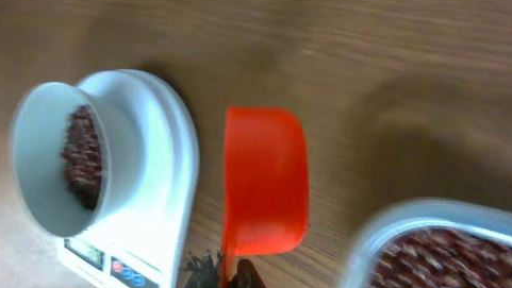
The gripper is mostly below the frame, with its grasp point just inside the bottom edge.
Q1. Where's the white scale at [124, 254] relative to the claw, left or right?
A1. left

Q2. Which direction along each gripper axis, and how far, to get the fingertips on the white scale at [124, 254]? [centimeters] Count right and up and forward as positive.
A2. (-10.2, -15.4, 18.1)

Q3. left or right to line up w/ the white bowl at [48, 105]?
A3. left

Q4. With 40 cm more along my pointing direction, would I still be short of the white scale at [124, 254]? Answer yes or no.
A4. no

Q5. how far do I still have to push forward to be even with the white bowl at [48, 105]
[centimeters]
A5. 20.4

